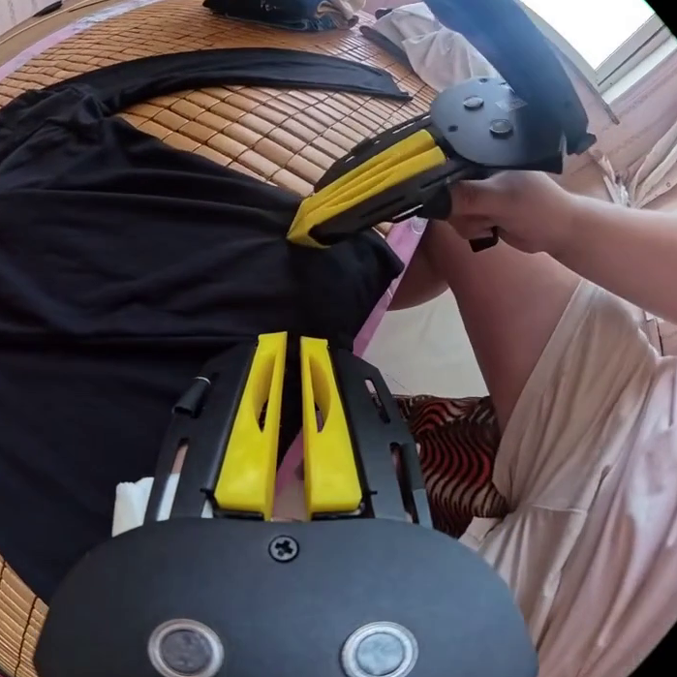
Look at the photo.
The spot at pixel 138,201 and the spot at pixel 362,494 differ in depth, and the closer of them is the spot at pixel 362,494.
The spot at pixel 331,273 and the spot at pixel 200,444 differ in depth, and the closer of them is the spot at pixel 200,444.
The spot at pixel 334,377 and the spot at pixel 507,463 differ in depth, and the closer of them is the spot at pixel 334,377.
